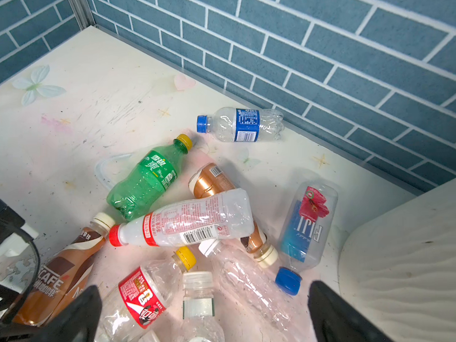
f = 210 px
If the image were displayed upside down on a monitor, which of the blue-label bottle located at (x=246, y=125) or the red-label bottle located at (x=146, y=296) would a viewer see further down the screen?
the blue-label bottle

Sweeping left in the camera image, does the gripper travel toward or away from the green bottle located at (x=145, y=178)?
toward

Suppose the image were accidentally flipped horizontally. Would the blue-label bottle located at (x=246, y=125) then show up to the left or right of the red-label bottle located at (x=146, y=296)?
left

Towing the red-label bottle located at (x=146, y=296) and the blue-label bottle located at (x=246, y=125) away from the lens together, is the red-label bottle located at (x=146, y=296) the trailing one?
yes

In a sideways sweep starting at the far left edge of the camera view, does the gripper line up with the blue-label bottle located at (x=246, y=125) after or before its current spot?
after

